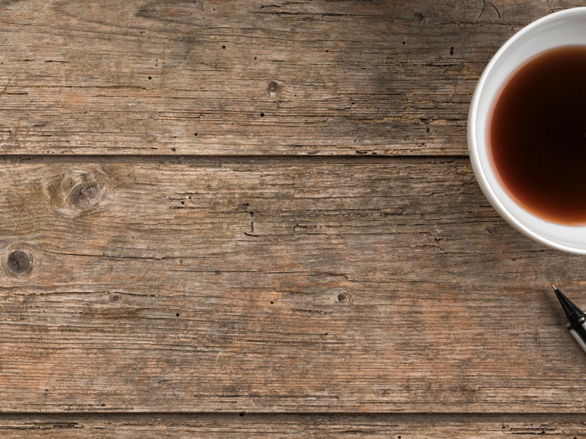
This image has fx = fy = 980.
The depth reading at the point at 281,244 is 18.7 inches.
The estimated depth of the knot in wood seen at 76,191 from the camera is 18.7 inches.
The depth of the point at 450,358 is 18.9 inches.
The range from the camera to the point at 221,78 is 18.6 inches.
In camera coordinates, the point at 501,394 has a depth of 18.9 inches.
